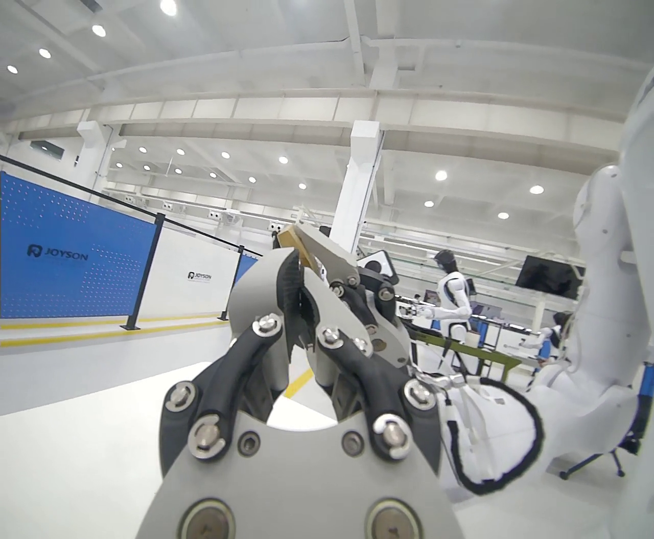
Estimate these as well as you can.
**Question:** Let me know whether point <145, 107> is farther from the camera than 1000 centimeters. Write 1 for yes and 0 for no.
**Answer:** 0

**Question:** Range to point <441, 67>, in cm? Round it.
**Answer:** 362

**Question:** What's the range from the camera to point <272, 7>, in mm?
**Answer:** 3530

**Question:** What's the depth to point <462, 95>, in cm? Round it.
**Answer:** 345

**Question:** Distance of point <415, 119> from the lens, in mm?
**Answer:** 3700

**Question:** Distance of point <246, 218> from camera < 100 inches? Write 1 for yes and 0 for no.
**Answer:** 0

